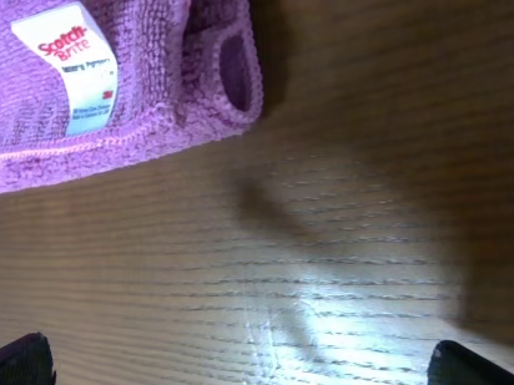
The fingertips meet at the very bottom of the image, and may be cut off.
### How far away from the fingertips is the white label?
roughly 102 millimeters

